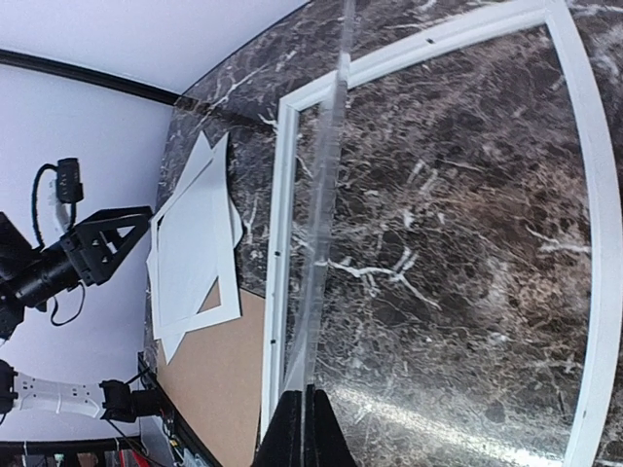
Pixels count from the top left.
Question: How far is the spot at column 487, row 38 from me, looking through this camera?
Answer: Looks like 21.8cm.

Question: depth from camera for the spot at column 216, row 302
Answer: I'd estimate 48.7cm.

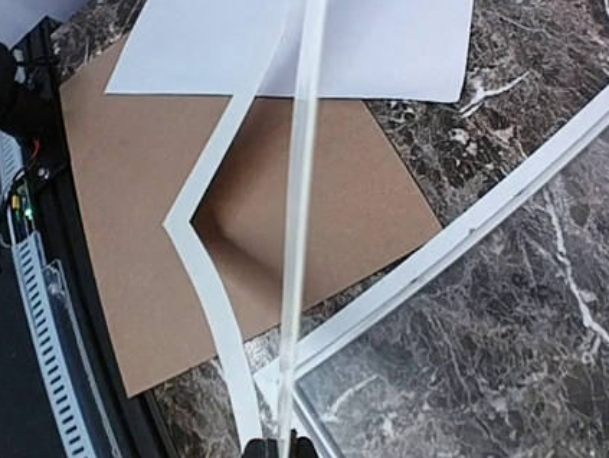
Question: How far is the spot at column 372, row 218 from me, looking through this camera?
Answer: Looks like 37.5cm.

Question: depth from camera for the spot at column 15, row 189
Answer: I'd estimate 53.6cm.

